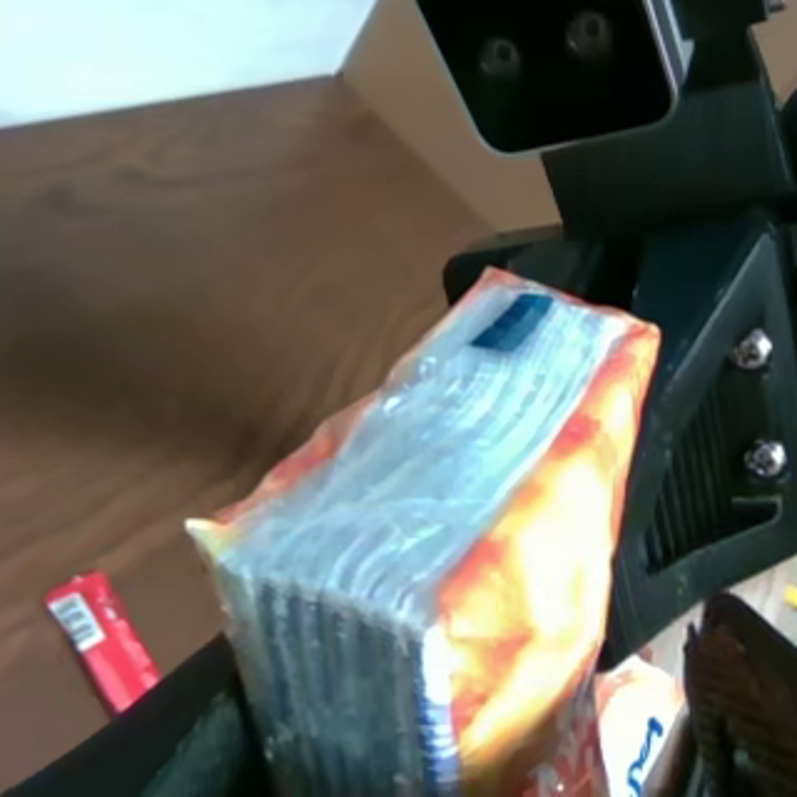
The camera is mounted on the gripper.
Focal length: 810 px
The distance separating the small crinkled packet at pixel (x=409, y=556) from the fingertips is 3.8 centimetres.
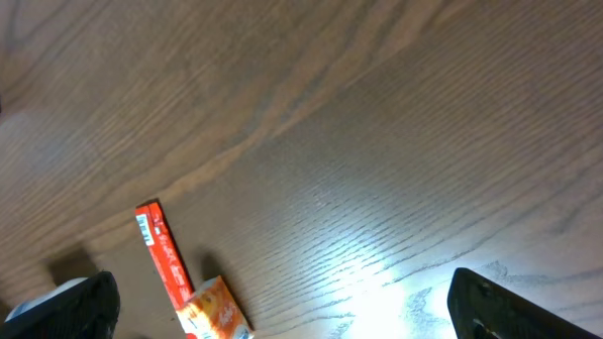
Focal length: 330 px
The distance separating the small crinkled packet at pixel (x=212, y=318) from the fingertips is 22.8 centimetres.
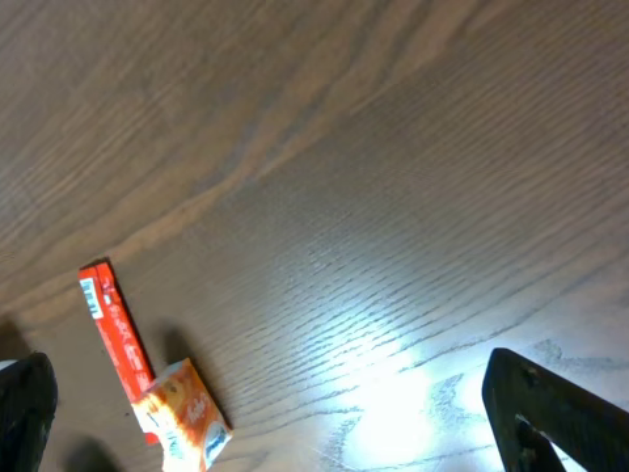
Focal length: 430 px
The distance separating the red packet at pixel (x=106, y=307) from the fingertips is 27.4 centimetres.
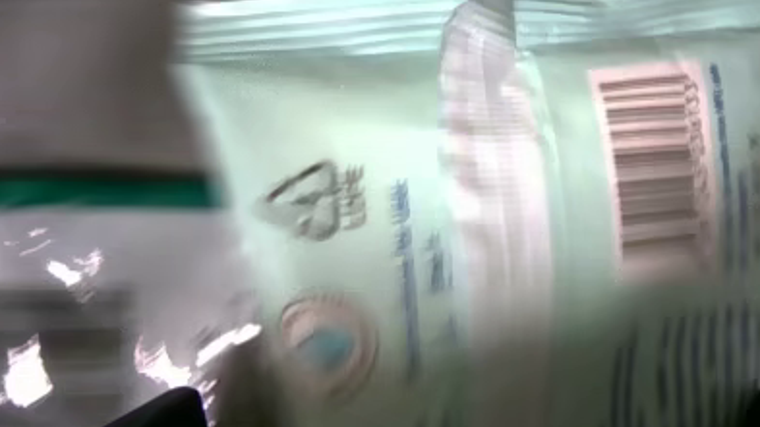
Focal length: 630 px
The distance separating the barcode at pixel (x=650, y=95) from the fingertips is 5.6 centimetres.
